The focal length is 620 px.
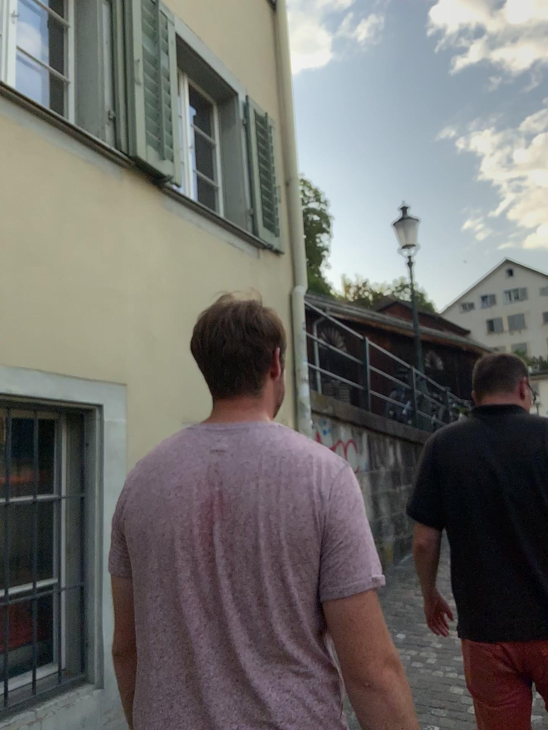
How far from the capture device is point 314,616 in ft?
3.35

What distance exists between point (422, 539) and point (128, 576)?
1.17 meters

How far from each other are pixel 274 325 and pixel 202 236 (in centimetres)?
306

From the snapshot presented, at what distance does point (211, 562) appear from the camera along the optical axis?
3.33 ft

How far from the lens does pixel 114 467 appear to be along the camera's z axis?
3.06 meters

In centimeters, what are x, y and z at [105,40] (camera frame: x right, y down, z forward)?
(-96, -183, 348)

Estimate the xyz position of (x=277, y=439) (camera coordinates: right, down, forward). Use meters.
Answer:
(0.00, 0.14, 1.09)

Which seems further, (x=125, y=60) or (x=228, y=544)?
(x=125, y=60)

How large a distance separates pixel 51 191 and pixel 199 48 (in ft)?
6.81

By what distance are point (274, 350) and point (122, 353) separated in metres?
2.21

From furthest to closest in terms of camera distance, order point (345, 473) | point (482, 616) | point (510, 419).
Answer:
1. point (510, 419)
2. point (482, 616)
3. point (345, 473)

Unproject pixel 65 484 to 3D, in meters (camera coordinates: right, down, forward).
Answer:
(-1.06, 0.62, 3.10)

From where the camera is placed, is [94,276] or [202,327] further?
[94,276]

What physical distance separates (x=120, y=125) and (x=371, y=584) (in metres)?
3.12

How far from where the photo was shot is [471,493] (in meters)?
1.83

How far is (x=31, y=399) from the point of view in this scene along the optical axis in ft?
9.41

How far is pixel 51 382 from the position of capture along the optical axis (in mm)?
2787

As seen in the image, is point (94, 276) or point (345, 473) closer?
point (345, 473)

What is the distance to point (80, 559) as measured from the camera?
10.2 feet

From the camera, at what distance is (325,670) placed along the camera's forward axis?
1.05m

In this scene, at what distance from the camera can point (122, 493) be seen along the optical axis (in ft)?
3.73

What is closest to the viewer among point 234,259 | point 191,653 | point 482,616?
point 191,653

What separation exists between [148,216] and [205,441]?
279cm
